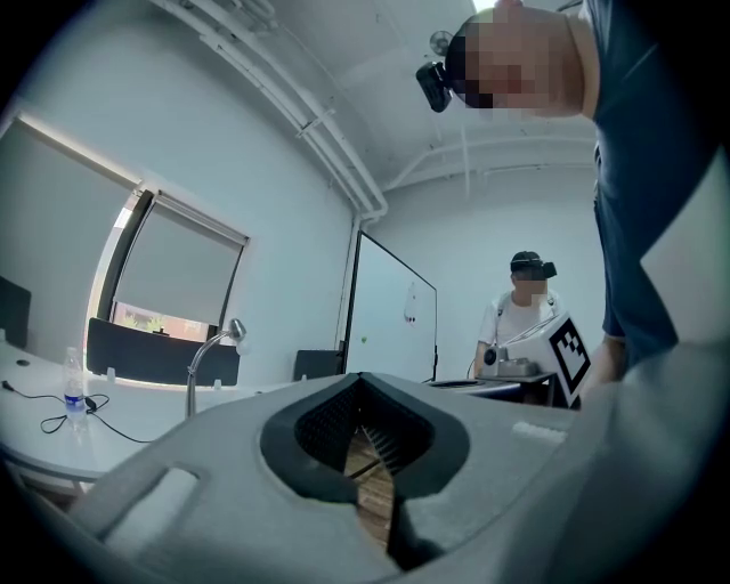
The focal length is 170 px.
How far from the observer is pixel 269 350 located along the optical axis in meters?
1.109

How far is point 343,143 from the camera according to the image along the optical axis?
1.281m

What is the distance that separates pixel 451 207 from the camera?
6.378 feet

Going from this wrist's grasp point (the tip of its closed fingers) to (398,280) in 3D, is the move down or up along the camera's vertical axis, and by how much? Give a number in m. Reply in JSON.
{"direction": "up", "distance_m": 0.120}

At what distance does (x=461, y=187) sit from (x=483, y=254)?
3.527ft

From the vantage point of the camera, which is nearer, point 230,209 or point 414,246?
point 230,209

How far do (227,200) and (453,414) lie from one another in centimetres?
139.7

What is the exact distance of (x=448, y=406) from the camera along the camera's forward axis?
63 millimetres

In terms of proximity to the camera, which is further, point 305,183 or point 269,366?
point 305,183

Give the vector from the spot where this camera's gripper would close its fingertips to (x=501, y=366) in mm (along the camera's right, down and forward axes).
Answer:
(116, 16, 14)

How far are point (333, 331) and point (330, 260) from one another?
0.738 m

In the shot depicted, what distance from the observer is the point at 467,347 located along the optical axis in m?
1.462

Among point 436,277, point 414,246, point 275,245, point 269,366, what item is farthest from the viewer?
point 414,246

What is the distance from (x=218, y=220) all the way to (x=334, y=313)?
1310 millimetres

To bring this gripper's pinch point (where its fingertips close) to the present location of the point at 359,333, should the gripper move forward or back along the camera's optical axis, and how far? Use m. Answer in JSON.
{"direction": "forward", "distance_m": 0.677}

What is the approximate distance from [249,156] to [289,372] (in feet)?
5.607

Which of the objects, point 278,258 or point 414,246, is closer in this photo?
point 278,258

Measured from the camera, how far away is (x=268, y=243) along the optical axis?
115.8cm

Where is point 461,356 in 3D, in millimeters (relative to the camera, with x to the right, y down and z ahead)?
(932, 637, 1461)

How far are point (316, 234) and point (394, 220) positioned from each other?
1160 mm

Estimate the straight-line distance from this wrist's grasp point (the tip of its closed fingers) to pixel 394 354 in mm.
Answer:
942

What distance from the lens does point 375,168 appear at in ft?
7.395

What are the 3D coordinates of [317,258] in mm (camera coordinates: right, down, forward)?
(-443, -304, 1604)

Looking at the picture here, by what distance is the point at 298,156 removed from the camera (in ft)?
4.548

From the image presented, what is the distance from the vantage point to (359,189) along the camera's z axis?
1807mm

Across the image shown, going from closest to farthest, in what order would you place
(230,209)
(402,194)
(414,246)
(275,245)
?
(230,209) → (275,245) → (414,246) → (402,194)

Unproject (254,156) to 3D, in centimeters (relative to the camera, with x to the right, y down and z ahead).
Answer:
(-84.9, -104.0, 100.9)
